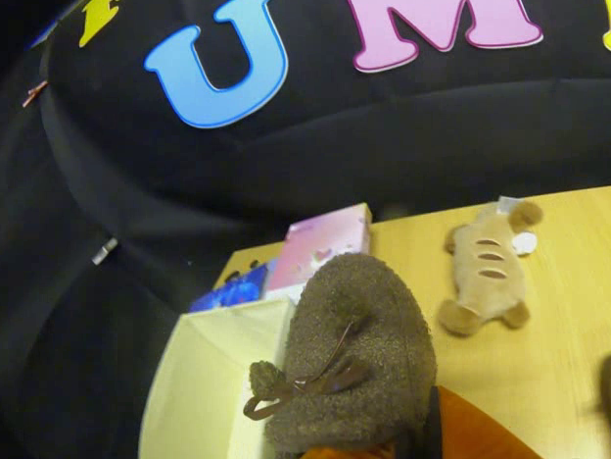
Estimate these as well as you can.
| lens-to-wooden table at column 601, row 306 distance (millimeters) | 267 |
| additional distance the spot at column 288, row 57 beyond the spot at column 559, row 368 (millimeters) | 304 |
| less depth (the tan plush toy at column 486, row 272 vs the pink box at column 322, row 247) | tan plush toy |
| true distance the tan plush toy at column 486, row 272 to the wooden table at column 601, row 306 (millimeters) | 174 |
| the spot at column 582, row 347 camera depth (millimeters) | 245 |
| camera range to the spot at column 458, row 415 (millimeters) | 89 |
